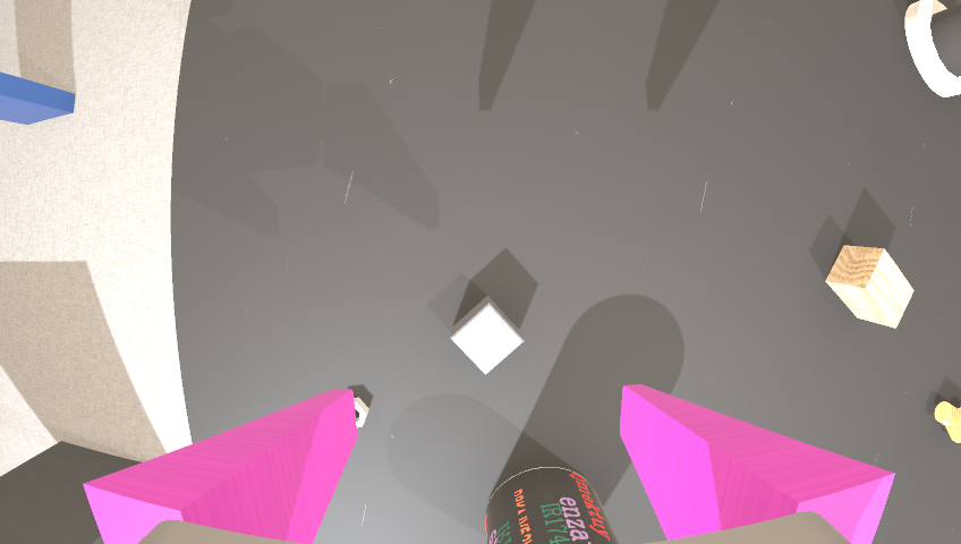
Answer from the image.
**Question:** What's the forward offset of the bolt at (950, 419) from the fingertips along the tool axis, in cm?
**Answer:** About 11.4 centimeters along the axis.

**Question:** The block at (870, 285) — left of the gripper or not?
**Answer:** no

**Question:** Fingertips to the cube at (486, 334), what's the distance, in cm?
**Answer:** Looks like 9.8 centimeters.

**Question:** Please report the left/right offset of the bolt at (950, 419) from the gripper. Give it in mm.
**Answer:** Should be 416 millimeters to the right.

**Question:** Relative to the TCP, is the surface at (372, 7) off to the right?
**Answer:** no

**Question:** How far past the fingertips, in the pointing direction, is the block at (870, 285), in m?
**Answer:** 0.091 meters.

